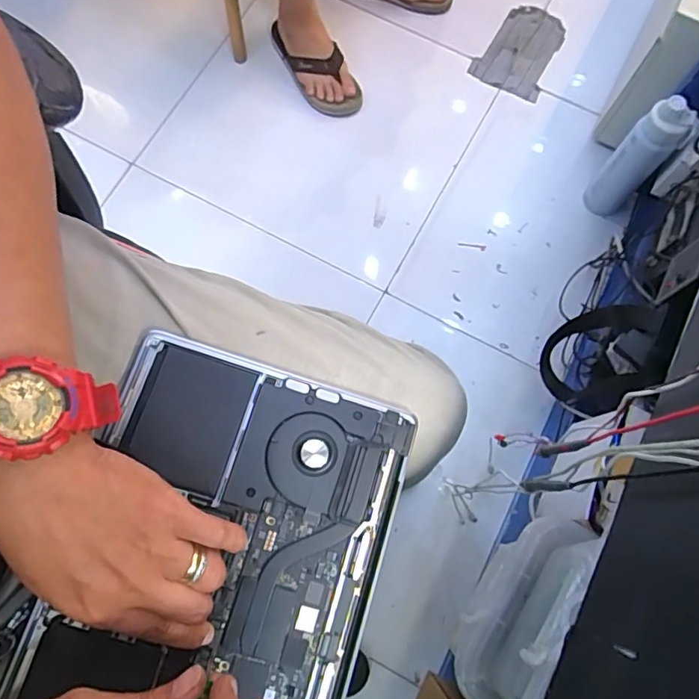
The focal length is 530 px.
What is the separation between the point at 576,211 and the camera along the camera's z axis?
1.174 meters

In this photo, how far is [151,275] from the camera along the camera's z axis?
414 millimetres

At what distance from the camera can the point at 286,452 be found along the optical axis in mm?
377

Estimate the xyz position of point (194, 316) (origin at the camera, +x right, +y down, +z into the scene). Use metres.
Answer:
(-0.117, -0.025, 0.404)

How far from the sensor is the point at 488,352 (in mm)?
1066

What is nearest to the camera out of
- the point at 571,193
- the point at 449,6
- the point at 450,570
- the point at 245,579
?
the point at 245,579

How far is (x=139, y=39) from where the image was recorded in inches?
52.15

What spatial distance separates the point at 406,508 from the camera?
0.958m

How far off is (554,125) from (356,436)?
114.8 centimetres

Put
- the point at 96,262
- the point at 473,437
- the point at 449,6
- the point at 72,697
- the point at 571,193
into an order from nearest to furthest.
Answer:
the point at 72,697
the point at 96,262
the point at 473,437
the point at 571,193
the point at 449,6

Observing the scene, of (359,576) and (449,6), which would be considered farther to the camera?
(449,6)

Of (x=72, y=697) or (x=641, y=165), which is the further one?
(x=641, y=165)

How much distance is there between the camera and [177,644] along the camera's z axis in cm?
31.7

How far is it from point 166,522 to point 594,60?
1466 mm

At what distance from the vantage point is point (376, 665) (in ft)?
2.916

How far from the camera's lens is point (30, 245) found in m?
0.280

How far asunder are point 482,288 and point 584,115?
517 mm

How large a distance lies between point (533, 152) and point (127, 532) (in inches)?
48.27

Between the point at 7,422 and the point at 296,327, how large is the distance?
212 mm

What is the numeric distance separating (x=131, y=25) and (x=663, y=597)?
1.546 m

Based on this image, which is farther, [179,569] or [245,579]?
[245,579]

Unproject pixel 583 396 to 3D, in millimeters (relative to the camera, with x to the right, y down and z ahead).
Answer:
(393, 81, 899)

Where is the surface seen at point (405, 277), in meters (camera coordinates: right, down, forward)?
(0.115, -0.148, 1.115)
